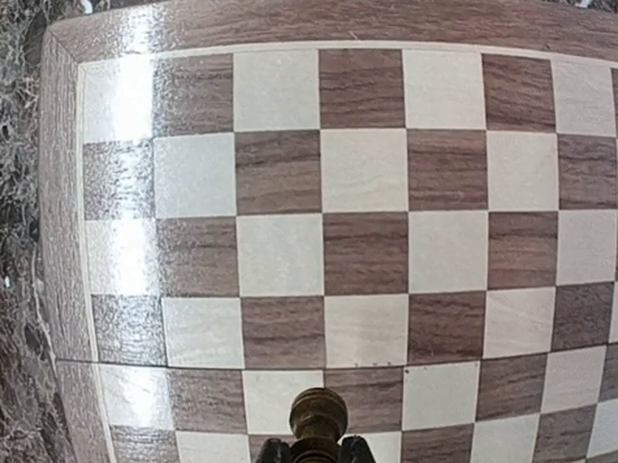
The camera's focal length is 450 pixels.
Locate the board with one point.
(363, 217)
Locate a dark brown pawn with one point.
(319, 419)
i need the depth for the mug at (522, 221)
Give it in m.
Mug not visible.
